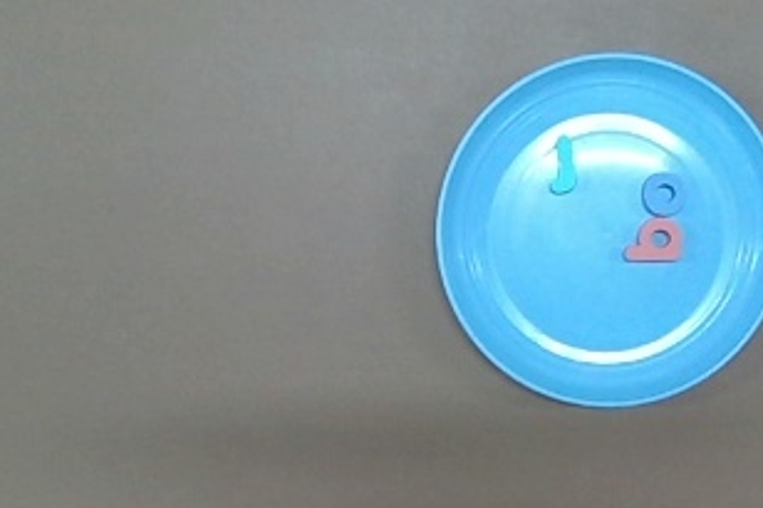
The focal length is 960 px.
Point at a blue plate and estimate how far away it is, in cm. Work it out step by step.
Position in the image: (536, 315)
Edge pixels: (613, 55), (613, 407)
Apparent size = 407 − 55 = 352 px
Actual size ≈ 19.8 cm
Distance = focal length × actual size ÷ apparent size = 960 × 19.8 ÷ 352 = 54.0 cm
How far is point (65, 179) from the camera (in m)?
0.555
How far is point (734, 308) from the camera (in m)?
0.554
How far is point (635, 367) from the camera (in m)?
0.562
